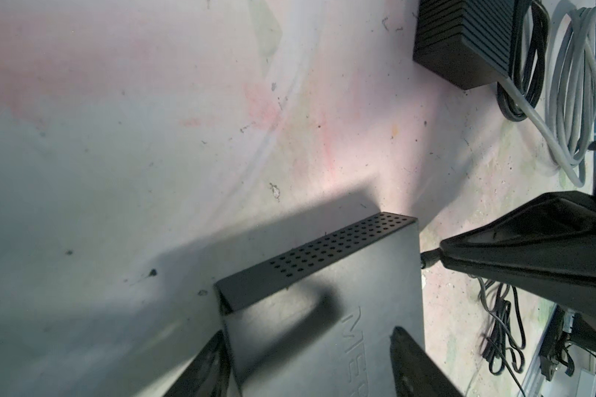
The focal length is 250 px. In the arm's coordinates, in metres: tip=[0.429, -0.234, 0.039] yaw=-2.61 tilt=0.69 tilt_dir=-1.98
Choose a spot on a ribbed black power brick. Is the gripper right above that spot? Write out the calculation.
Ribbed black power brick: pixel (463, 17)
Going straight down, the gripper lands at: (306, 339)
Gap right in the picture ≈ 0.101 m
Gap up in the picture ≈ 0.137 m
Picture right, in the arm's axes = (cos(yaw), sin(yaw)) = (cos(-2.61), sin(-2.61)) = (-0.862, -0.507)
Picture up, in the arm's axes = (-sin(yaw), cos(yaw)) = (0.507, -0.862)
Move = gap right * picture right + gap up * picture up = 0.101 * (-0.862, -0.507) + 0.137 * (0.507, -0.862) = (-0.018, -0.169) m
Target = tip + move = (0.429, -0.234) + (-0.018, -0.169) = (0.411, -0.403) m
Length of the move = sqrt((-0.018)^2 + (-0.169)^2) = 0.170 m
Lined up (within 0.02 m)? 0.170 >= 0.02, so no
